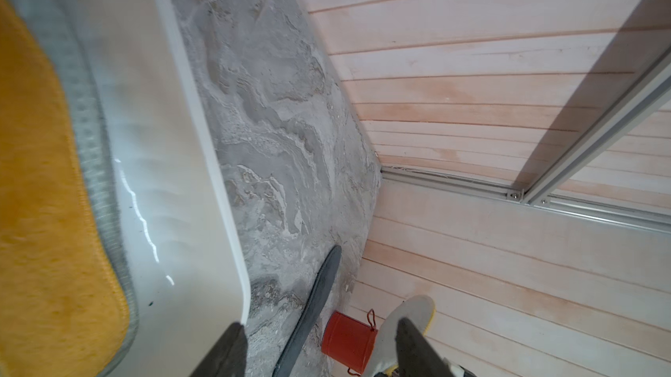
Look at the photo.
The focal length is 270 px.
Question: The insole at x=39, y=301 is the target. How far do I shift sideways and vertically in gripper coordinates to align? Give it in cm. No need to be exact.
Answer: It's 14 cm to the left and 2 cm down.

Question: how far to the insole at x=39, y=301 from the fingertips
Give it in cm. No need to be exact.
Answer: My estimate: 15 cm.

